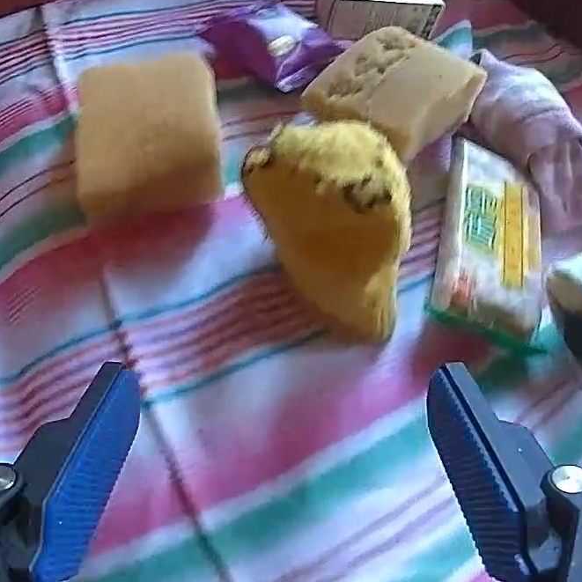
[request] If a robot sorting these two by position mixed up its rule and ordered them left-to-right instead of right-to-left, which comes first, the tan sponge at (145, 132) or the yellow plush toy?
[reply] the tan sponge
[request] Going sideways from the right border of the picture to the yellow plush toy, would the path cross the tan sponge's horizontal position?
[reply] no
